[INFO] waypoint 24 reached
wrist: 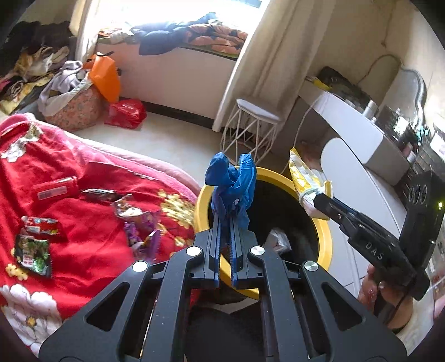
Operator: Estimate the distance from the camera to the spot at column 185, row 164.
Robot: roughly 111.2 centimeters
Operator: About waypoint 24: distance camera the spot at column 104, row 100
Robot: roughly 107.9 centimeters
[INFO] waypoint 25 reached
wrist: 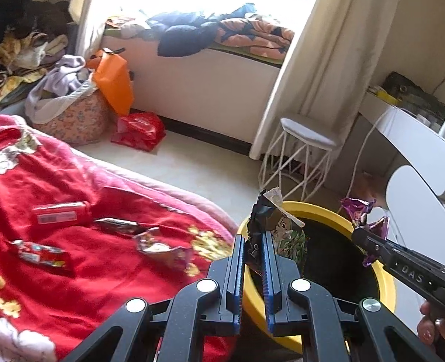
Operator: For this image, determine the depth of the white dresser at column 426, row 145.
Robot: roughly 50.2 centimeters
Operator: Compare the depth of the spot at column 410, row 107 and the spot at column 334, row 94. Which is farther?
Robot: the spot at column 334, row 94
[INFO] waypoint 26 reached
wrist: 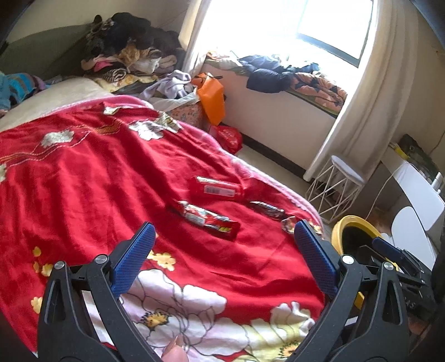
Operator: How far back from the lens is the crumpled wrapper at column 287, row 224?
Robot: roughly 27.5 centimeters
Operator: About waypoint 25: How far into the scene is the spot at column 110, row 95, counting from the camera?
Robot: roughly 125.9 centimeters
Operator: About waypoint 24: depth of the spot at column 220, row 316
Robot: roughly 19.2 centimeters
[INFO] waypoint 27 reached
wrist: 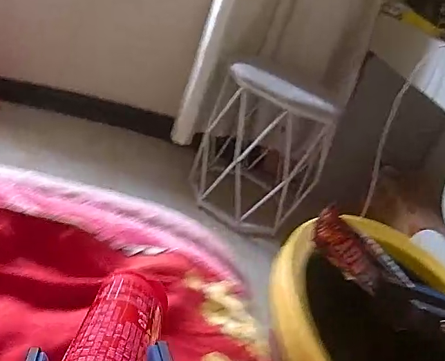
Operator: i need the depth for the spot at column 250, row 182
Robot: roughly 147.3 centimeters
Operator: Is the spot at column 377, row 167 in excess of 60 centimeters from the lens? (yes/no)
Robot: yes
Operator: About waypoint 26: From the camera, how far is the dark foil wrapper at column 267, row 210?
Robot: roughly 29.2 centimeters
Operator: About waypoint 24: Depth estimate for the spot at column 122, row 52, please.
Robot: roughly 102.0 centimeters
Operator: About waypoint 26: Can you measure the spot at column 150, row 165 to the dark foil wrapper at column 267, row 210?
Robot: roughly 21.8 centimeters
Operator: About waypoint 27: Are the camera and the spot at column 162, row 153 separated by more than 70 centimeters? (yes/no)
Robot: yes
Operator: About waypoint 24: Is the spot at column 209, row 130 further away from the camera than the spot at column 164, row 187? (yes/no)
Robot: yes
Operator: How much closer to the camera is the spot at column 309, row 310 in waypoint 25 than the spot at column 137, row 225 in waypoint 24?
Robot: 14.1 centimeters
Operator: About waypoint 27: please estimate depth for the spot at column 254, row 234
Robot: roughly 127.9 centimeters
